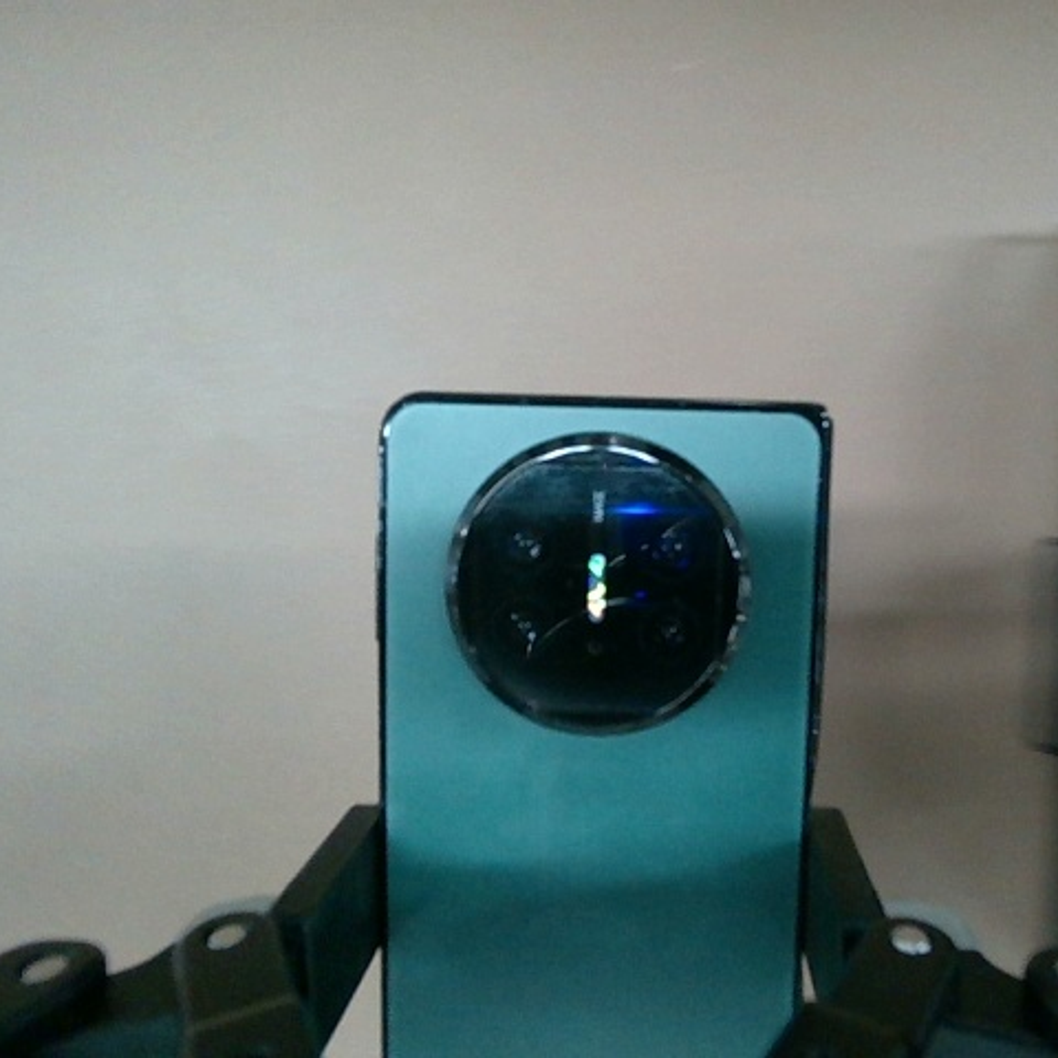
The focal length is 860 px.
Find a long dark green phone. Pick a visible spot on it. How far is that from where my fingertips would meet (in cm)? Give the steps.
Where the fingertips would meet: at (601, 843), depth ≈ 16.4 cm
Long dark green phone: at (600, 567), depth ≈ 13.4 cm
Forward = object depth - fingertip depth = 13.4 - 16.4 = -3.0 cm
Right of the fingertips ≈ 0.2 cm
Down from the fingertips ≈ -5.4 cm
Total distance = sqrt(forward^2 + right^2 + down^2) = sqrt((-3.0)^2 + 0.2^2 + (-5.4)^2) = 6.2 cm
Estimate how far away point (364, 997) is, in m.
0.342
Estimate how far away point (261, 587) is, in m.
0.329
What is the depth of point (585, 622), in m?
0.134
